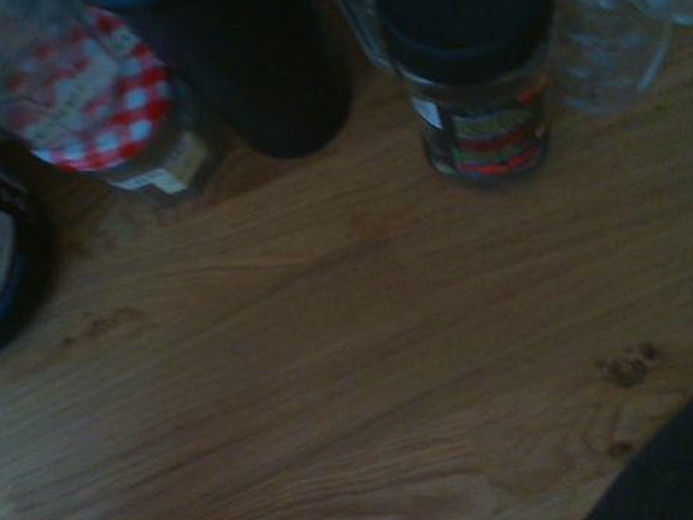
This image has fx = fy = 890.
Input: the depth at point <322, 170>, in millimetres? No need to be exact. Answer in JSON.
Output: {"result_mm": 452}
Input: Point <402, 196> is how far from the camera, in millimetres? No need to be exact. Answer in JSON.
Output: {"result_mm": 442}
Input: How far is point <21, 192> from me, looking through this camera, in millimetres? No need to be exact. Answer in JSON.
Output: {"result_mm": 453}
Input: what is distance of point <362, 258> to the camera
(in millimetres) No need to be exact. Answer in JSON.
Output: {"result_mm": 439}
Input: Distance of point <89, 392> relative to point <402, 196>, in millimetres? No need to be exact. Answer in JSON.
Output: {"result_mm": 186}
Input: Is point <89, 392> less than 200 millimetres away from where the picture was taken? Answer in JSON.
Output: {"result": false}
Input: Is point <124, 501> more distant from the camera than 200 millimetres? Answer in JSON.
Output: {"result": true}
